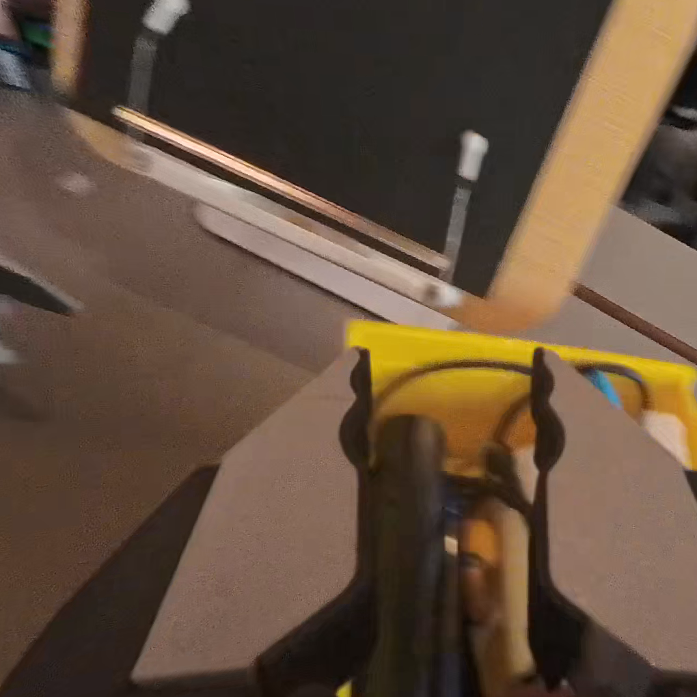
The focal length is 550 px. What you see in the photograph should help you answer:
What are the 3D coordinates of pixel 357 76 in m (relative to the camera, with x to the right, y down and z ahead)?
(0.013, -0.153, 0.339)

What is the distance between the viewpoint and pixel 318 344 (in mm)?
429

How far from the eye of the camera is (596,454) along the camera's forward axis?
0.286 feet

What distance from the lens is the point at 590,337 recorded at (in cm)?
46.6

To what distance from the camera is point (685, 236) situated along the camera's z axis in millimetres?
1854

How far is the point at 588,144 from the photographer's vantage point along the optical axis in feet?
1.006

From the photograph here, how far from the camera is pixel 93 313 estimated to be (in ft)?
1.394

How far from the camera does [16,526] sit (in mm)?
329

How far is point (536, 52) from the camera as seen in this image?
0.305 metres

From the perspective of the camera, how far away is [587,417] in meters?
0.097

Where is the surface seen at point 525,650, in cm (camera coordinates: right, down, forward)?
(8.7, 14.6, 23.8)
